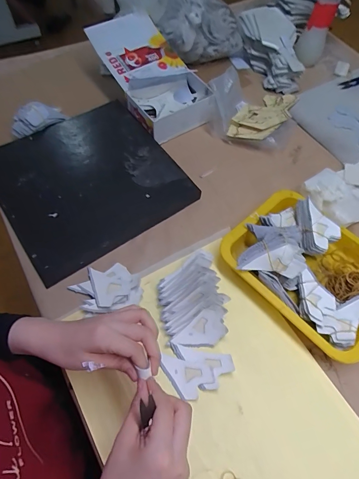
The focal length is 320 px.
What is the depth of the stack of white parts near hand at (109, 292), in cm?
49.5
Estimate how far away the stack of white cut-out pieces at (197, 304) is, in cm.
48.2
